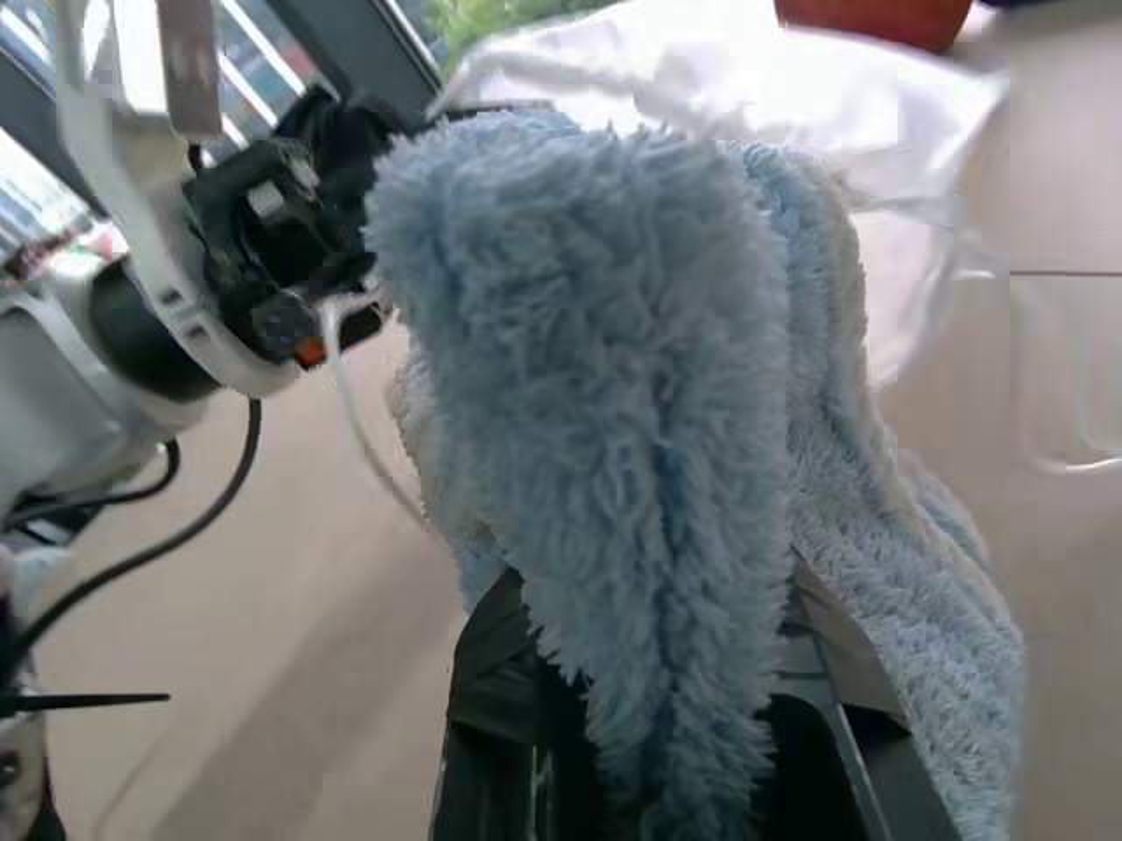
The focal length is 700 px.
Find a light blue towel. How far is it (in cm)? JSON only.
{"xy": [539, 424], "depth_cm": 5.6}
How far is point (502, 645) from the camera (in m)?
0.063
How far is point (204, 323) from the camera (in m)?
0.191
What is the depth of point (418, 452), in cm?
11.0
